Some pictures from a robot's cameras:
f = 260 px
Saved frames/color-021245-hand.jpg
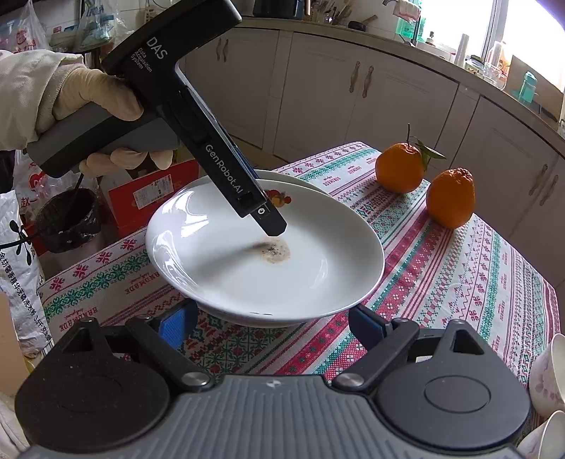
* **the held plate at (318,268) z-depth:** 170 millimeters
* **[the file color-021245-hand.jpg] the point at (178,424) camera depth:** 41 millimeters
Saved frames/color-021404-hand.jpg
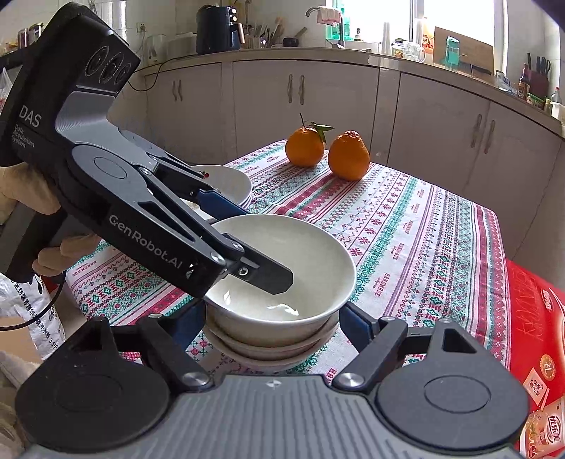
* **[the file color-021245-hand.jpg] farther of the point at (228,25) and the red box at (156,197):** The red box at (156,197)
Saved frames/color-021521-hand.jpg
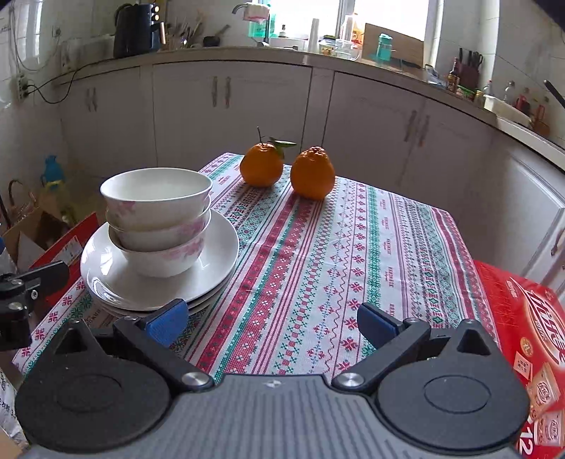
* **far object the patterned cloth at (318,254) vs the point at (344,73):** The point at (344,73)
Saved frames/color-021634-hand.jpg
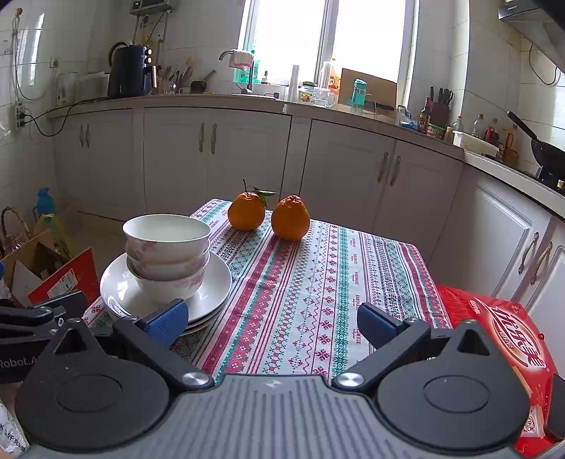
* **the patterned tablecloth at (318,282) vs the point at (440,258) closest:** The patterned tablecloth at (318,282)
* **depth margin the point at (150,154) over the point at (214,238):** 681 millimeters
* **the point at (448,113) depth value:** 1169 millimeters
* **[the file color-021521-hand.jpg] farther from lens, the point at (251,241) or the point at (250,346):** The point at (251,241)
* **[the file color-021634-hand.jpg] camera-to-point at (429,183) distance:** 1055 millimeters
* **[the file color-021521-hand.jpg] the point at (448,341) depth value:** 72 millimeters
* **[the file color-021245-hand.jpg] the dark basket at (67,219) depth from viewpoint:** 736 millimeters
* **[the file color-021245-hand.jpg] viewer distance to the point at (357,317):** 122 millimeters
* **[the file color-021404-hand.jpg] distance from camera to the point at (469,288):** 267 millimeters
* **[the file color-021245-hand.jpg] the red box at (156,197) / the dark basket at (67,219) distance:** 390 millimeters
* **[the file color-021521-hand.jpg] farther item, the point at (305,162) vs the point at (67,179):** The point at (67,179)
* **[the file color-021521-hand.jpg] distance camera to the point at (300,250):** 360 millimeters
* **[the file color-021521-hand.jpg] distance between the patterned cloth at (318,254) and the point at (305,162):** 168 millimeters
